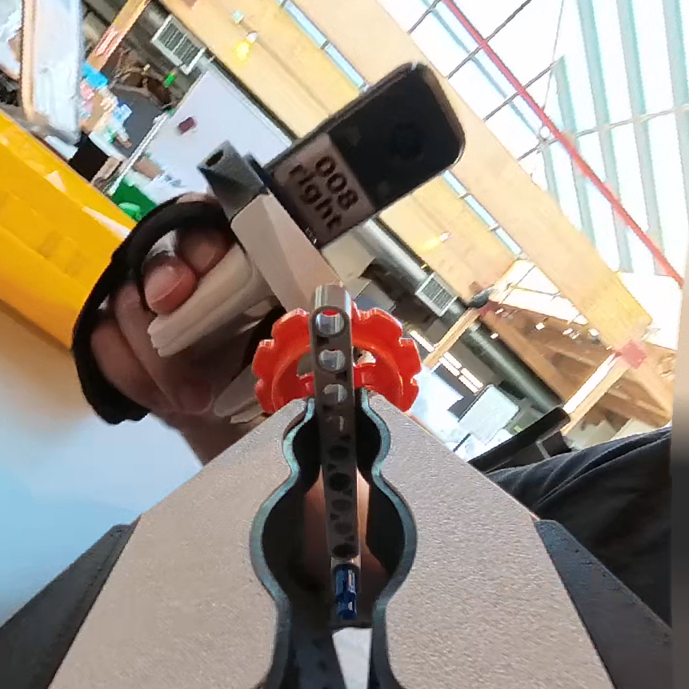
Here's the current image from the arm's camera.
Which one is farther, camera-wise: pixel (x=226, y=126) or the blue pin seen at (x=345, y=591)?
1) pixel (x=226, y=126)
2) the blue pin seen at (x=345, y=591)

1

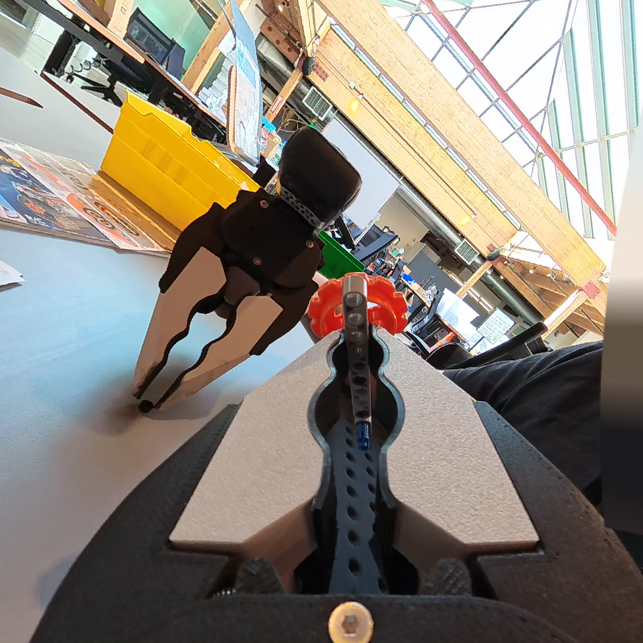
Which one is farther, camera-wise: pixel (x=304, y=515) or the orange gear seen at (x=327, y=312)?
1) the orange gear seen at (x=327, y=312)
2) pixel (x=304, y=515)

1

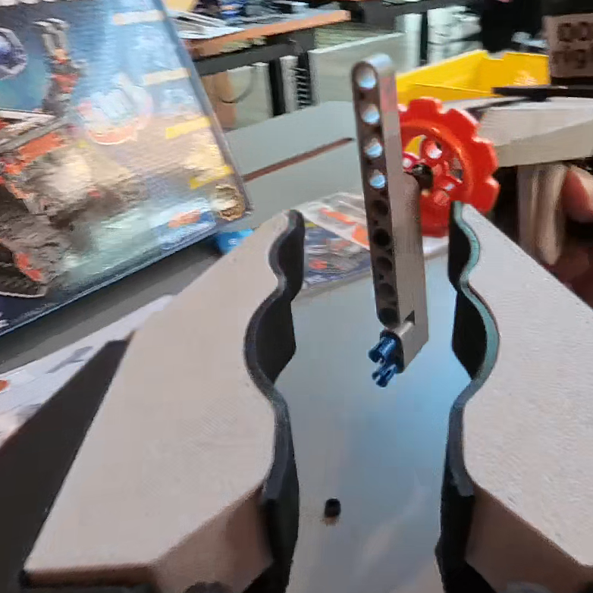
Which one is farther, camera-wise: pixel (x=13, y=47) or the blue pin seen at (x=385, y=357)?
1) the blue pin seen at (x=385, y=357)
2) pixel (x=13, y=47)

2

